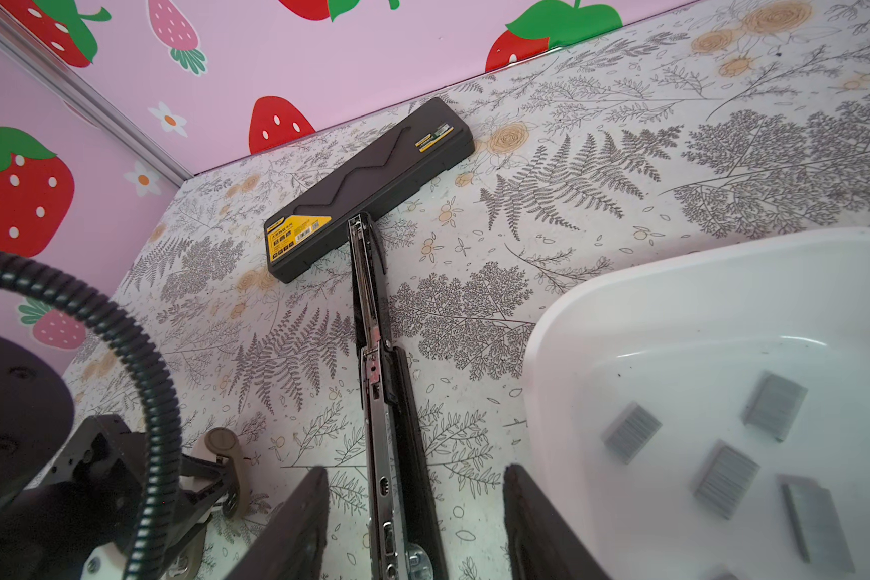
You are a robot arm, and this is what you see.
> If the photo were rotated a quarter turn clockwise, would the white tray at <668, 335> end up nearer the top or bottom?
Bottom
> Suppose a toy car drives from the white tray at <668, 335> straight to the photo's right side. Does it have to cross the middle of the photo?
No
